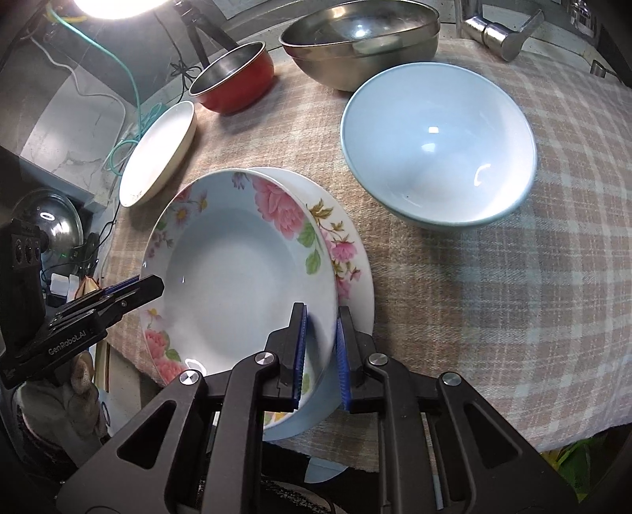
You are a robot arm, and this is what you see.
Q: How far from the camera would you say point <264, 218> is? I need it in centimetres. Number only.
A: 15.6
Q: How far from the camera would you say point <214, 295> is? I need it in centimetres. Number only.
A: 17.6
Q: How far from the camera would you say point <373, 245> is? I need it in centimetres. Number only.
A: 15.8
Q: How far from the camera would you say point <262, 233> is? I need it in centimetres. Number only.
A: 16.1
Q: How far from the camera would you say point <409, 334> is? I need it in centimetres. Number only.
A: 13.7
Q: How far from the camera would you say point <257, 123> is? I need it in centimetres. Number only.
A: 23.5
Q: Report the depth value at point <195, 81>. I need it in centimetres. Number only.
A: 23.3
